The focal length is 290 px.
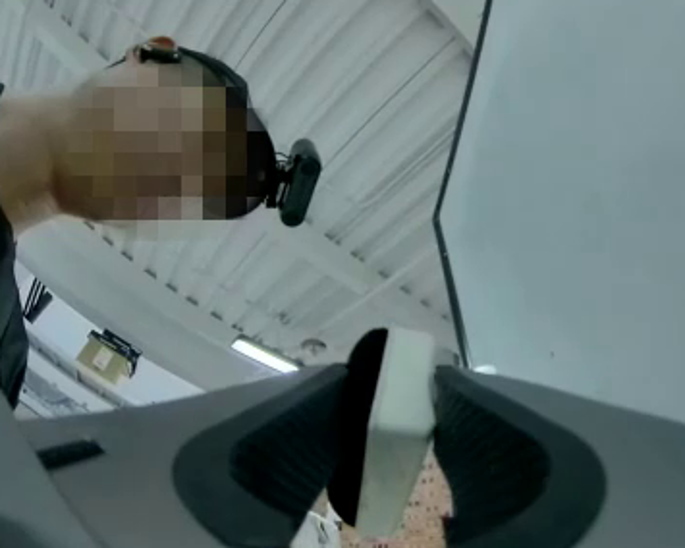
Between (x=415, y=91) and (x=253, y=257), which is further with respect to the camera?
(x=253, y=257)

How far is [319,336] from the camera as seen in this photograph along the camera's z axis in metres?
2.780

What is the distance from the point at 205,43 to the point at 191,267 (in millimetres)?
1724

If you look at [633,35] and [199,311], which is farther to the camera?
[199,311]

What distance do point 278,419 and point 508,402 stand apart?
6.2 centimetres

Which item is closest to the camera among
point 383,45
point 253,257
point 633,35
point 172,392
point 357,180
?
point 633,35

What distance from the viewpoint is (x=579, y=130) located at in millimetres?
110

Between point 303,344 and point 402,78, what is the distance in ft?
6.172

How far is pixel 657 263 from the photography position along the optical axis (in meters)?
0.071

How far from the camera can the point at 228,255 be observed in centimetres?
225.0

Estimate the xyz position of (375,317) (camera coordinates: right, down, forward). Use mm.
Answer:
(274, 376, 2519)

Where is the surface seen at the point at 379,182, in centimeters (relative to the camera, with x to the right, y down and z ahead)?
(21.1, -54.4, 166.9)

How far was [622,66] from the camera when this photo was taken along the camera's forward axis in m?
0.073

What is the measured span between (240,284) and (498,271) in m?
2.451

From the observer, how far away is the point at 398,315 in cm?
218.4

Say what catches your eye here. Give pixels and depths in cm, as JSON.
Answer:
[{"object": "eraser", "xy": [381, 421], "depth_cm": 9.6}]

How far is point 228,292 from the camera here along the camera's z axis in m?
2.556

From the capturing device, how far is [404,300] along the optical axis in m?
2.237
